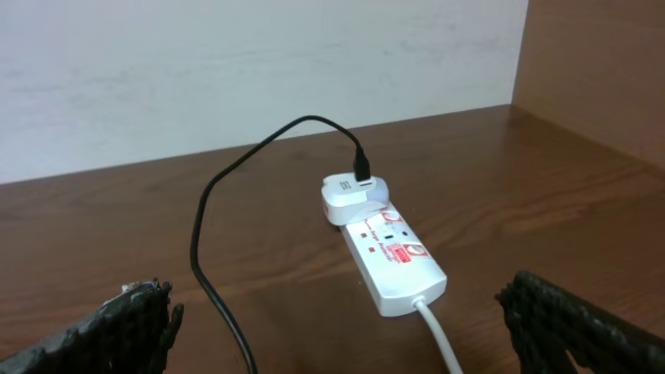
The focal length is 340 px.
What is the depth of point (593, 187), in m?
0.422
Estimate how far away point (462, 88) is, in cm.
67.0
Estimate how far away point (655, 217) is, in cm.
36.5
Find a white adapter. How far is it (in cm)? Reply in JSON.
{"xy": [354, 198], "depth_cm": 34.1}
